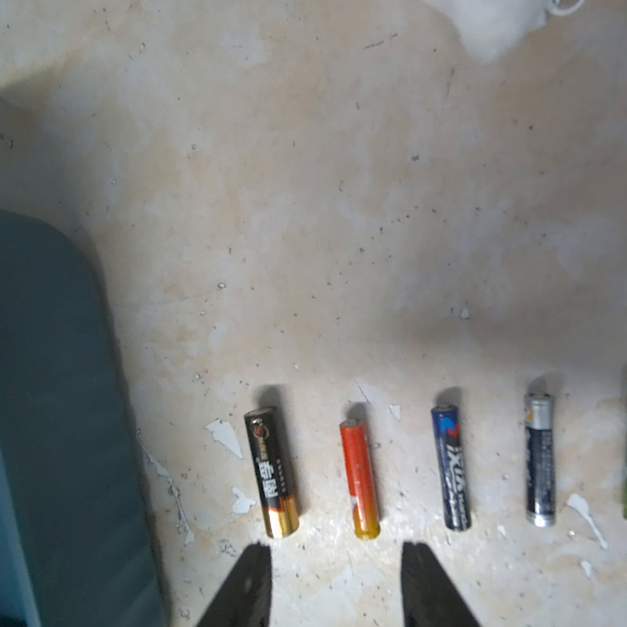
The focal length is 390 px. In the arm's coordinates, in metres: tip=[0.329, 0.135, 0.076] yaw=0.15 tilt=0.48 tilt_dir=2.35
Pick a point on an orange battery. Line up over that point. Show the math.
Orange battery: at (355, 444)
Spot straight below the gripper: (380, 466)
Offset right in the image ≈ -0.009 m
Offset up in the image ≈ 0.010 m
Image right, in the arm's axes = (cos(yaw), sin(yaw)) = (cos(0.15), sin(0.15)) = (0.989, 0.149)
Image up, in the arm's axes = (-sin(yaw), cos(yaw)) = (-0.149, 0.989)
Move = offset right · image right + offset up · image up = -0.009 · (0.989, 0.149) + 0.010 · (-0.149, 0.989) = (-0.010, 0.009) m
Goal = tip + move = (0.329, 0.135) + (-0.010, 0.009) = (0.319, 0.144) m
Distance to move = √((-0.010)² + 0.009²) = 0.013 m
Already lined up (within 0.02 m)? 0.013 < 0.02, so yes
